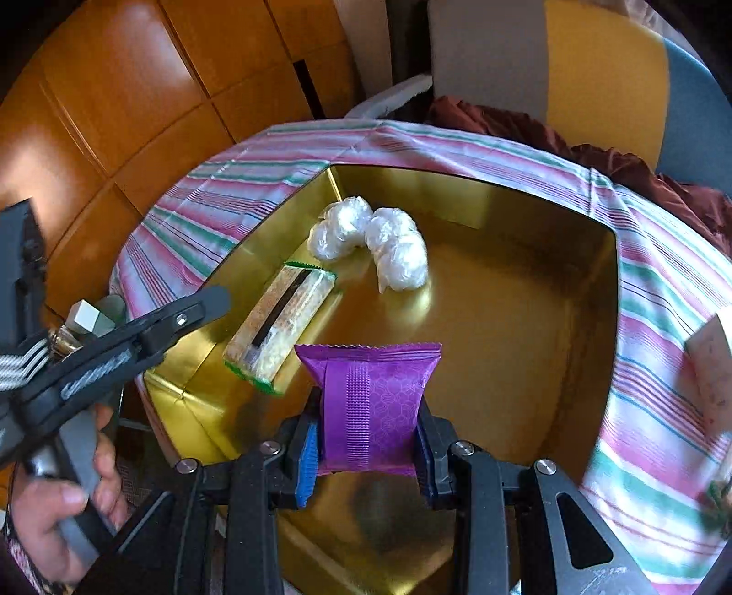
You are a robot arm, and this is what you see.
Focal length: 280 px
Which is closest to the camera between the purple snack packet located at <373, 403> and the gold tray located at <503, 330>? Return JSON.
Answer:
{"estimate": "purple snack packet"}
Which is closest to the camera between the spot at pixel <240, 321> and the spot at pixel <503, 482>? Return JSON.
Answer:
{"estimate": "spot at pixel <503, 482>"}
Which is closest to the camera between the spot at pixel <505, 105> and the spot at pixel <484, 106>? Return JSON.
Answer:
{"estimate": "spot at pixel <484, 106>"}
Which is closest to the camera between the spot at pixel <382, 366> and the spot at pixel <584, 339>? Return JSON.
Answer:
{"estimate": "spot at pixel <382, 366>"}
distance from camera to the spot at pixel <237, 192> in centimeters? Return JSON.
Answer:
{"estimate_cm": 40.8}
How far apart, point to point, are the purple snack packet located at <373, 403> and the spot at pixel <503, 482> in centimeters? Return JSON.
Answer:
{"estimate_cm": 5.1}
